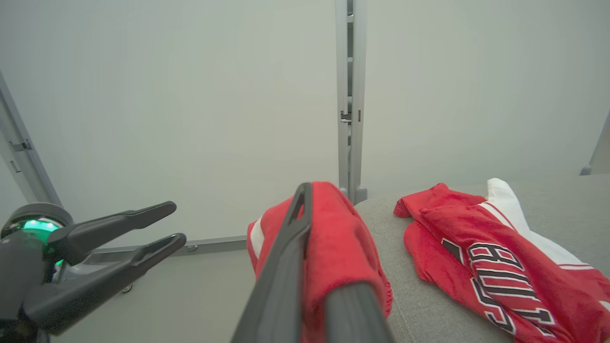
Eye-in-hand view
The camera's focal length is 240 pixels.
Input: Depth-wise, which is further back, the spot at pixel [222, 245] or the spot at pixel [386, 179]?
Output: The spot at pixel [222, 245].
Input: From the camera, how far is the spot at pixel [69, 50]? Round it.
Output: About 58 cm.
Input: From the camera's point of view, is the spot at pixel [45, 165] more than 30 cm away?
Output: Yes.
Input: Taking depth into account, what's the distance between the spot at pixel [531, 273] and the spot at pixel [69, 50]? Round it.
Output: About 101 cm.
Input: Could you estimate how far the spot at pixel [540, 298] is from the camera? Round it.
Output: About 20 cm.
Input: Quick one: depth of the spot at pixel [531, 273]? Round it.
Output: About 22 cm.
